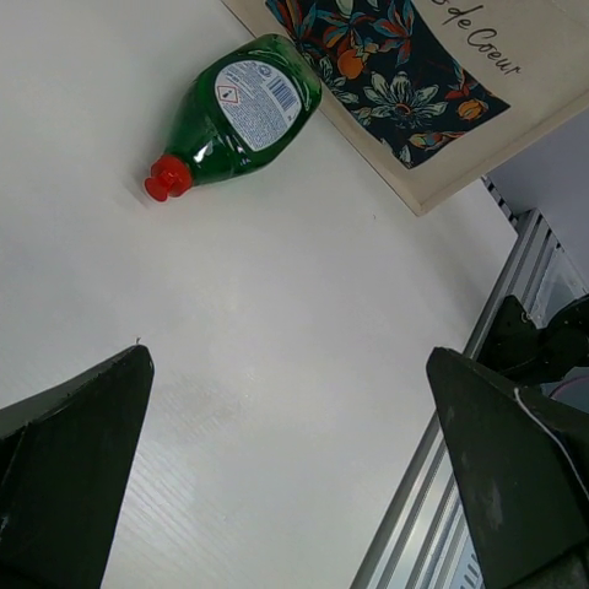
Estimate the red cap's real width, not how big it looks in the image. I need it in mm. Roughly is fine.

34 mm

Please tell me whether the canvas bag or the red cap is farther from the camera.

the canvas bag

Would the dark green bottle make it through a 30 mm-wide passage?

no

